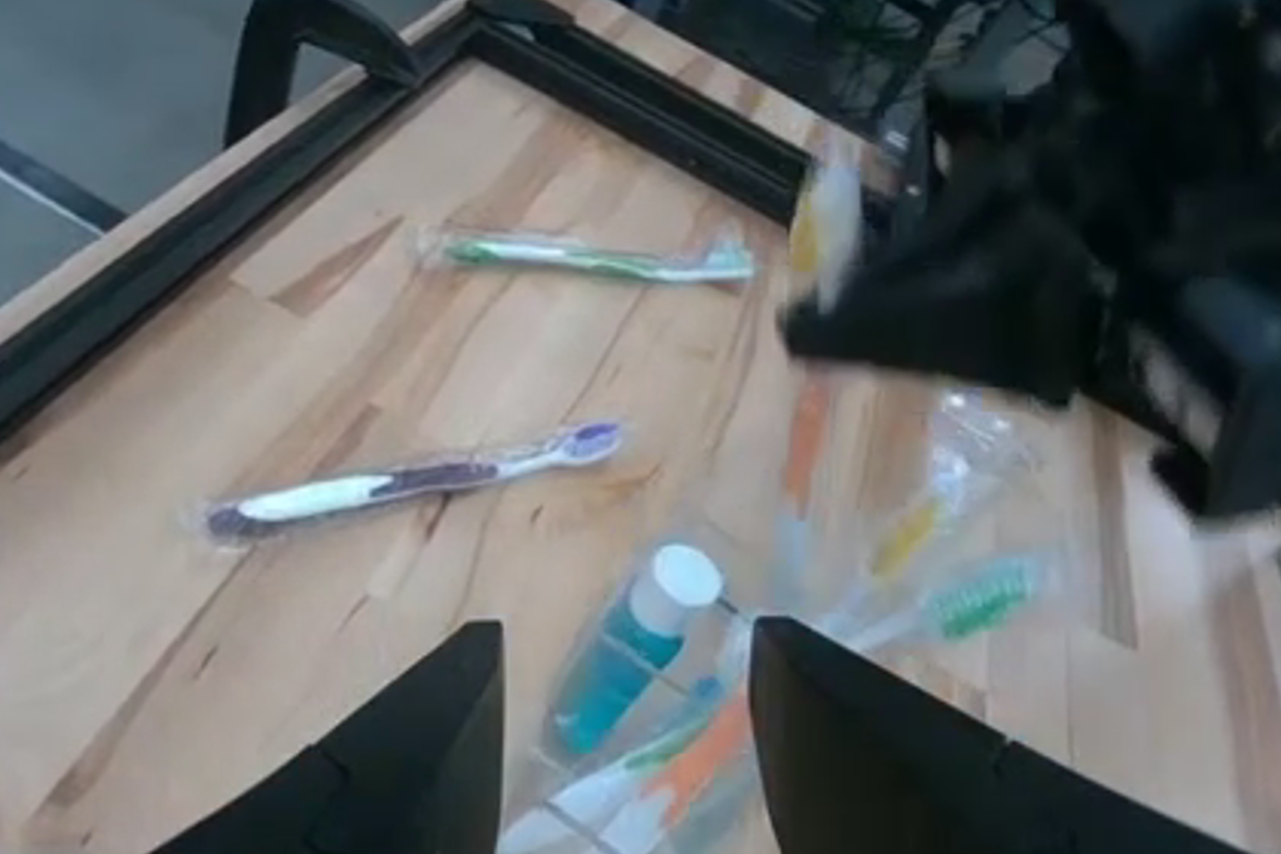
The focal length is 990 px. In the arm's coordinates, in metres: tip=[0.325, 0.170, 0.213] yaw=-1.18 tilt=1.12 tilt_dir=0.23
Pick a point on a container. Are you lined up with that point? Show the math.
Container: pixel (632, 666)
Going straight down, the gripper lands: below the picture
Offset right in the picture ≈ 0.069 m
Offset up in the picture ≈ 0.109 m
Picture right, in the arm's axes = (cos(yaw), sin(yaw)) = (cos(-1.18), sin(-1.18)) = (0.381, -0.925)
Picture up, in the arm's axes = (-sin(yaw), cos(yaw)) = (0.925, 0.381)
Move = offset right × picture right + offset up × picture up = 0.069 × (0.381, -0.925) + 0.109 × (0.925, 0.381) = (0.127, -0.022) m
New position = tip + move = (0.325, 0.170) + (0.127, -0.022) = (0.452, 0.148) m
Distance to move = √(0.127² + (-0.022)²) = 0.129 m
Lined up (within 0.02 m)? 0.129 ≥ 0.02, so no
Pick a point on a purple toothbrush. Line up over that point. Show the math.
Purple toothbrush: pixel (416, 480)
Going straight down, the gripper lands: below the picture
Offset right in the picture ≈ 0.001 m
Offset up in the picture ≈ 0.216 m
Picture right, in the arm's axes = (cos(yaw), sin(yaw)) = (cos(-1.18), sin(-1.18)) = (0.381, -0.925)
Picture up, in the arm's axes = (-sin(yaw), cos(yaw)) = (0.925, 0.381)
Move = offset right × picture right + offset up × picture up = 0.001 × (0.381, -0.925) + 0.216 × (0.925, 0.381) = (0.200, 0.081) m
New position = tip + move = (0.325, 0.170) + (0.200, 0.081) = (0.525, 0.251) m
Distance to move = √(0.200² + 0.081²) = 0.216 m
Already lined up (within 0.02 m)? 0.216 ≥ 0.02, so no
